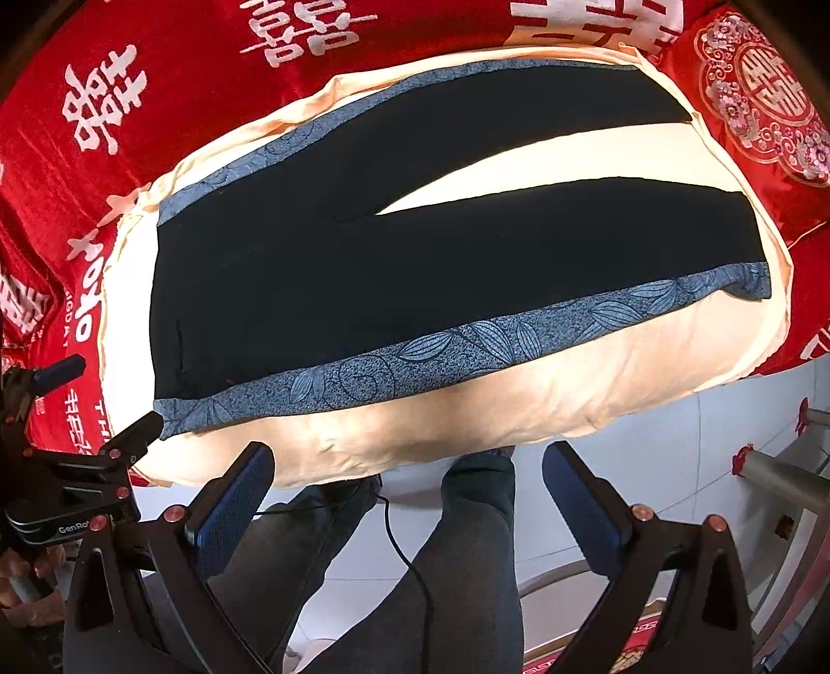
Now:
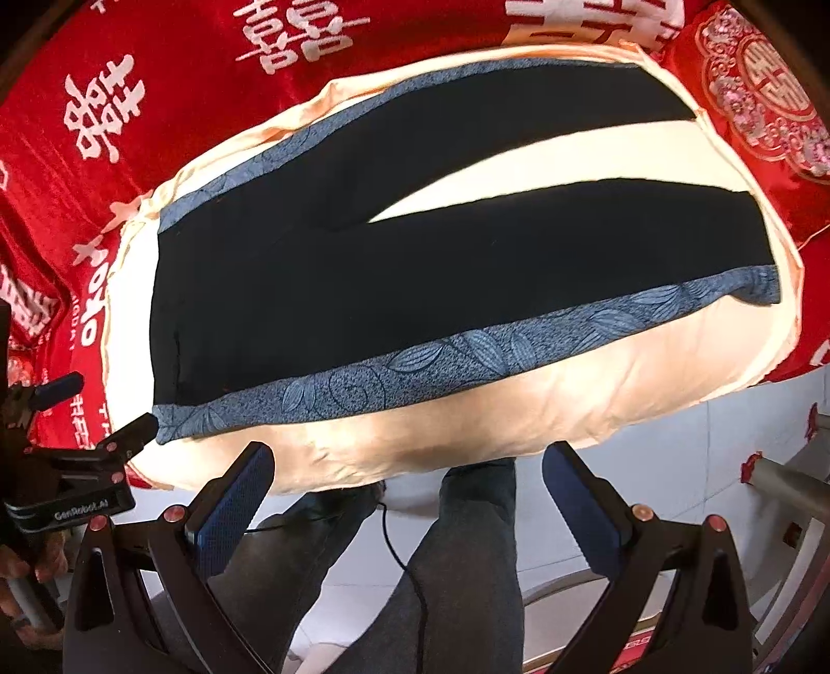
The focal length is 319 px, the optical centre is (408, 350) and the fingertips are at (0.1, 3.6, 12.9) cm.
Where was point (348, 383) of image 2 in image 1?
[358, 372]
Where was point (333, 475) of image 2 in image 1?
[338, 466]
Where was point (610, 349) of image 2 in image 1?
[609, 339]
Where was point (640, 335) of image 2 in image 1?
[637, 326]
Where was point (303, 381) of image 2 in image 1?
[312, 371]
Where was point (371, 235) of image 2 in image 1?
[377, 228]
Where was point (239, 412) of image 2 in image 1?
[245, 404]
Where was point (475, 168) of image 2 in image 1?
[481, 164]
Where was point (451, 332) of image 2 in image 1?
[459, 322]
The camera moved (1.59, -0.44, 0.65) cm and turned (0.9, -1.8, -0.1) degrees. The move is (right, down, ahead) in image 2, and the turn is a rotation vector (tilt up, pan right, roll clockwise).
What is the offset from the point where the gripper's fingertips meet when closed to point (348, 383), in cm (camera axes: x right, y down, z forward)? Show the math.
In image 1: (358, 372)
Lens distortion: small
With the camera's turn undone = (358, 372) rotated by (-0.9, 1.8, 0.1) degrees = (368, 377)
Shift in x = 368 − 348 = 20 px
Pixels from centre = 368 − 408 = -40 px
Depth = (focal length × move right − pixels from centre × move ahead) / shift = (319 × 1.59 − (-40) × 0.65) / 20 = (507.21 − (-26)) / 20 = 533.21 / 20 = 26.7 cm
Right of the camera = (x − centre x) × depth / focal length = (348 − 408) × 26.7 / 319 = -5.0 cm
Down from the camera = (y − centre y) × depth / focal length = (383 − 350) × 26.7 / 319 = 2.8 cm
From the fingertips = (right, down, depth) − fingertips = (-5.0, 2.8, 26.7) − (0.1, 3.6, 12.9) = (-5.1, -0.8, 13.8) cm
If I closed now, would that point be between the fingertips? no
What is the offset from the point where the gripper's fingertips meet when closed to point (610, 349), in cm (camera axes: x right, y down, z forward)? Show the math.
In image 1: (609, 339)
Lens distortion: too large to triangulate
Depth by eye ≈ 23.6 cm
Right of the camera ≈ 17.5 cm
Down from the camera ≈ -0.1 cm
From the fingertips = (right, down, depth) − fingertips = (17.5, -0.1, 23.6) − (0.1, 3.6, 12.9) = (17.4, -3.7, 10.7) cm
If I closed now, would that point be between the fingertips? no
